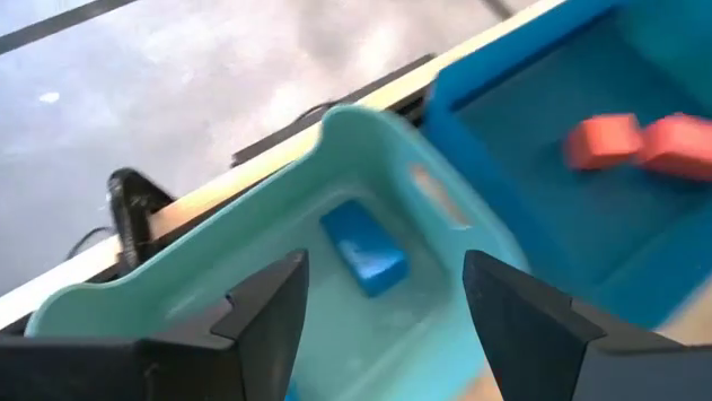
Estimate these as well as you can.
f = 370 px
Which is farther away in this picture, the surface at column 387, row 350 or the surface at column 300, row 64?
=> The surface at column 300, row 64
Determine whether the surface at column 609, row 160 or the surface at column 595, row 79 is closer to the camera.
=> The surface at column 609, row 160
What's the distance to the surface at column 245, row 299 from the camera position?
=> About 73 millimetres
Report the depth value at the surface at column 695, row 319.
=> About 248 millimetres
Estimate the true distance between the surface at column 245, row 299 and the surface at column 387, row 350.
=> About 179 millimetres
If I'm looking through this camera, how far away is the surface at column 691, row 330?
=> About 246 millimetres
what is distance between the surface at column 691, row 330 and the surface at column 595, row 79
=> About 204 millimetres
